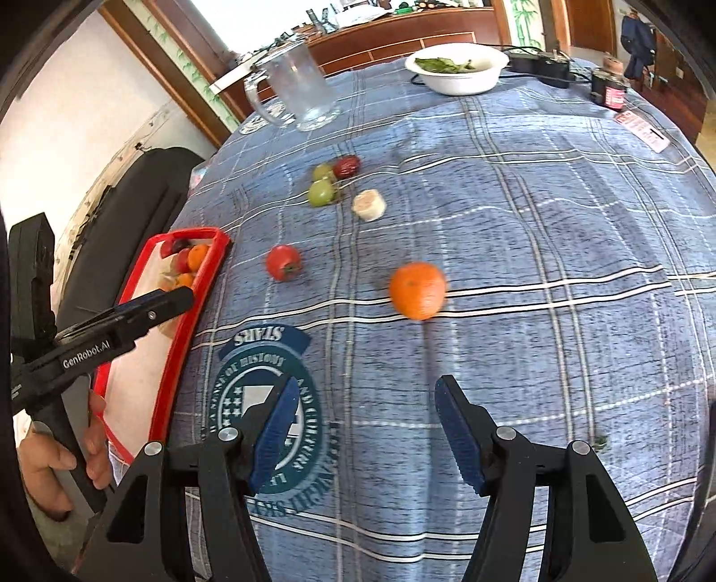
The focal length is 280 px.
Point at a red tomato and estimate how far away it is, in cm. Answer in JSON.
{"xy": [283, 262], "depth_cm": 22.0}
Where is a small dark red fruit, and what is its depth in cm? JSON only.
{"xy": [347, 165], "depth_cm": 26.2}
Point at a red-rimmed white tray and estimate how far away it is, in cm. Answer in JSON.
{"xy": [206, 277], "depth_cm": 26.1}
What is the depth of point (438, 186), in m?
0.214
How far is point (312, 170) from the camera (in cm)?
29.5
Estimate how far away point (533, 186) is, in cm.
18.2
